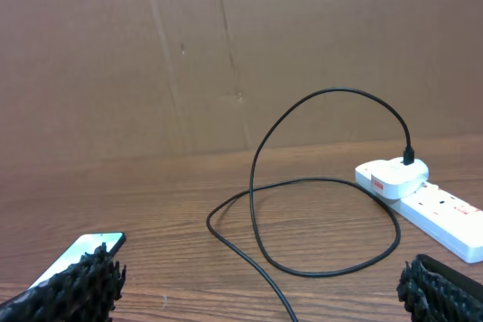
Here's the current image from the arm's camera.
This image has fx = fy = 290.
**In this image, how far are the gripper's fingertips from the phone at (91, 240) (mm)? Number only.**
420

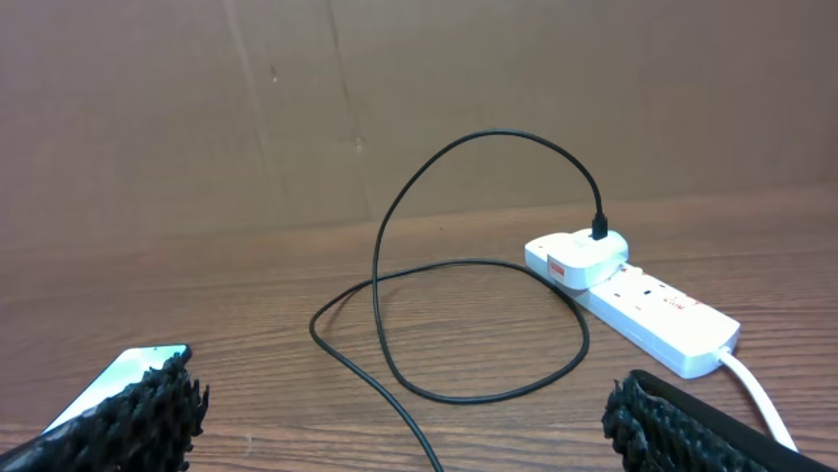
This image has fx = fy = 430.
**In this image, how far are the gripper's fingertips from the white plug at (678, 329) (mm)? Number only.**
301

